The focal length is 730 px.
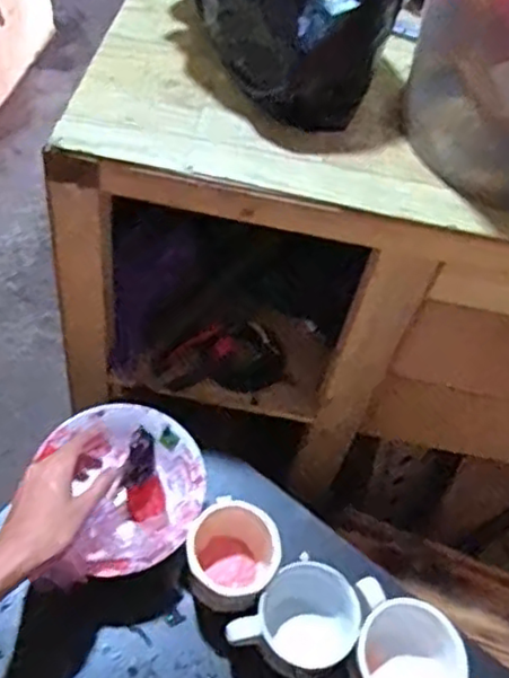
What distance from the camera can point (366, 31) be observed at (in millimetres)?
577

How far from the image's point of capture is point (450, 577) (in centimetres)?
82.1

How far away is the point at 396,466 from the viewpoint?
0.95 metres

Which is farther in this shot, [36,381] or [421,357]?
[36,381]

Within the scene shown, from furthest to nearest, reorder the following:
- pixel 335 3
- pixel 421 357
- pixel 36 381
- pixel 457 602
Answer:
pixel 36 381
pixel 457 602
pixel 421 357
pixel 335 3

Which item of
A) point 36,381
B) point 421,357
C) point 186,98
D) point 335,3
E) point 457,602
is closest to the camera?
point 335,3

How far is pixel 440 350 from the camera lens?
2.360ft

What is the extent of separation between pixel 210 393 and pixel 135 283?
0.484ft

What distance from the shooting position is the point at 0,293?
5.478 ft

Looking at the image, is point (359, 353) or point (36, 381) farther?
point (36, 381)

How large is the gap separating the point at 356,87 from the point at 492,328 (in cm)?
25.4

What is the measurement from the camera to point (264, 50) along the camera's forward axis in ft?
1.91

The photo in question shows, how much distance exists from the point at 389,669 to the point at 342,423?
0.891 ft

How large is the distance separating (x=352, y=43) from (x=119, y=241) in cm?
32.7

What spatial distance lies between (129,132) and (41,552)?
1.076ft

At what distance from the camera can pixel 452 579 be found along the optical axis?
820 millimetres

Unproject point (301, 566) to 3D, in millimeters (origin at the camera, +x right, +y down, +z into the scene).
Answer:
(40, 193, 649)

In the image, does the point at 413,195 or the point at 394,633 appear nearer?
the point at 413,195

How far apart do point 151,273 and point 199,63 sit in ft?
0.81

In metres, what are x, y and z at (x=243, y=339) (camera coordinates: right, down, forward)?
(-0.013, -0.001, 0.830)

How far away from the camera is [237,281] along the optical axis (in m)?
0.85

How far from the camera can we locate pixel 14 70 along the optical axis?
2.08 m

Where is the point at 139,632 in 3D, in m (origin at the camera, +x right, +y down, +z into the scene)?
(-0.100, 0.250, 0.657)
